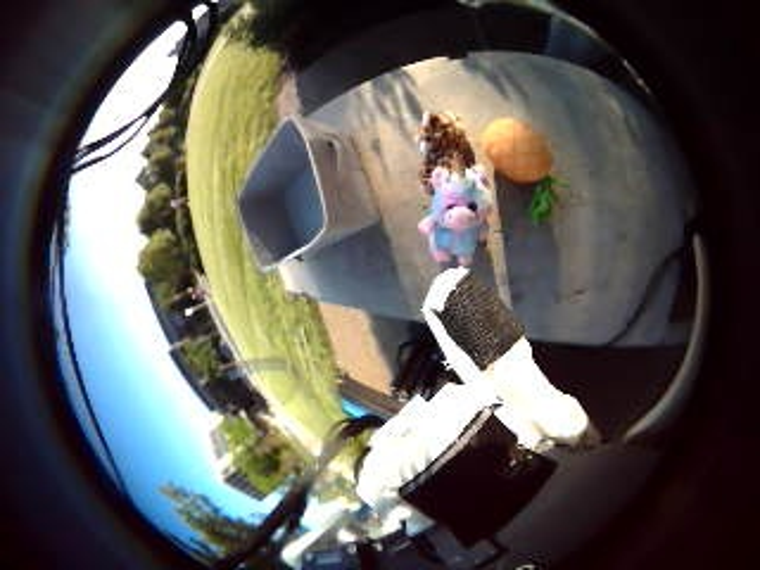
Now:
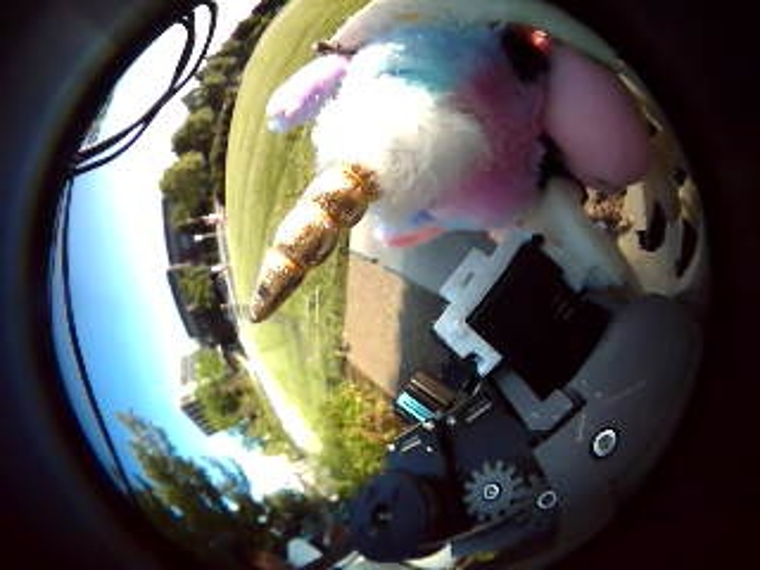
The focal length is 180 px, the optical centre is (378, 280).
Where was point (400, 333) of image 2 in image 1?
[379, 346]
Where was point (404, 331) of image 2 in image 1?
[382, 343]
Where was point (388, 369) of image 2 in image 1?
[385, 380]
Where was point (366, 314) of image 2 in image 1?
[348, 338]
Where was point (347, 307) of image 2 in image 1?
[331, 337]
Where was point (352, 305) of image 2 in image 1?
[334, 333]
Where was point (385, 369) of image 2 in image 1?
[383, 381]
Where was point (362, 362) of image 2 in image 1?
[364, 381]
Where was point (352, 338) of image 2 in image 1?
[346, 364]
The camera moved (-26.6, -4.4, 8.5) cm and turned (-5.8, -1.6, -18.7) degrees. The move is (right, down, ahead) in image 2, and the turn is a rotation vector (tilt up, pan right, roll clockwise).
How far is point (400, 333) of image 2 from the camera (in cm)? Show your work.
Match in image 1: (379, 346)
Lens distortion: small
With the camera's turn undone = (379, 346) rotated by (5.8, 1.6, 18.7) degrees = (366, 324)
Disparity in x = 366 − 400 = -34 px
Pixels from centre = 366 − 378 = -12 px
Depth = (focal length × move right − pixels from centre × move ahead) / disparity = (180 × (-26.6) − (-12) × 8.5) / (-34) = (-4788 − (-102)) / (-34) = -4686 / (-34) = 137.8 cm
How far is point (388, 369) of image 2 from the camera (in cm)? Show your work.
Match in image 1: (385, 380)
Lens distortion: too large to triangulate
Depth ≈ 160.3 cm
